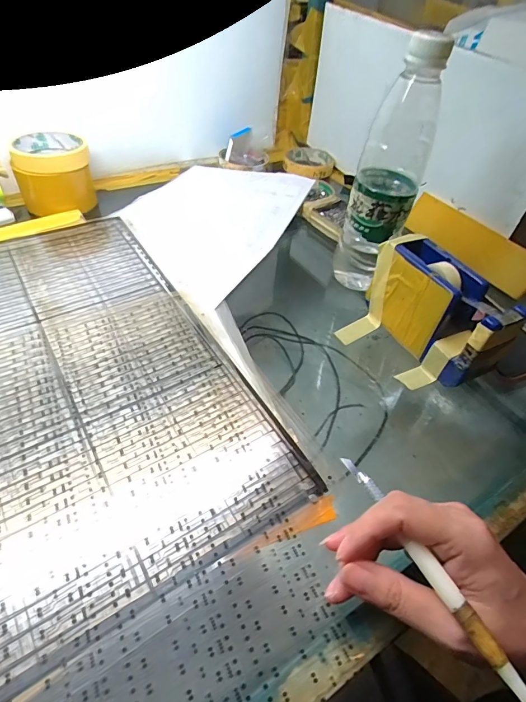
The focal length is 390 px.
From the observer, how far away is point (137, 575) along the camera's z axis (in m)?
0.231

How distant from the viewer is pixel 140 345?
1.183 feet

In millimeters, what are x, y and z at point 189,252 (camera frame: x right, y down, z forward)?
(-89, -120, 481)

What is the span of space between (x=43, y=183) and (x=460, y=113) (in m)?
0.555

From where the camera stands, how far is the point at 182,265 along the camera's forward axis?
46.0cm

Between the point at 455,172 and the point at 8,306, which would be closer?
the point at 8,306

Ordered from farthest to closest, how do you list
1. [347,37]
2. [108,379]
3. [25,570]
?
[347,37] > [108,379] > [25,570]

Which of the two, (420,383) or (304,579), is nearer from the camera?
(304,579)

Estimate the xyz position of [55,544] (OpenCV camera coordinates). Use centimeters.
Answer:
(-12.6, 11.7, 23.8)

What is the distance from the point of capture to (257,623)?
0.218 meters

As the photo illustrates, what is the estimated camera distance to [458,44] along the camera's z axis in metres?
0.543

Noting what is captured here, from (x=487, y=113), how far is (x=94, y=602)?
634 millimetres

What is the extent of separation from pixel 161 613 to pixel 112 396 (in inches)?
6.39

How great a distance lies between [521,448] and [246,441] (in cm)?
42.9

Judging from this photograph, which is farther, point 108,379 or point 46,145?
point 46,145

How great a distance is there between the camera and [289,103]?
718 mm

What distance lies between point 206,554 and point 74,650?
3.13 inches

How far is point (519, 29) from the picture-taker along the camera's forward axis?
1.503 feet

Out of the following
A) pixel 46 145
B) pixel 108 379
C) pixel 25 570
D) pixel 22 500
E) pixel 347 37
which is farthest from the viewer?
pixel 347 37

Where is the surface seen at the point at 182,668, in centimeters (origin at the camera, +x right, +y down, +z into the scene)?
(-4.2, 16.3, 20.3)

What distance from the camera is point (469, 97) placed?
0.523 m

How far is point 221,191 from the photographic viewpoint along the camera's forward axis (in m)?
0.588

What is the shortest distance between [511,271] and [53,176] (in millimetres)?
573
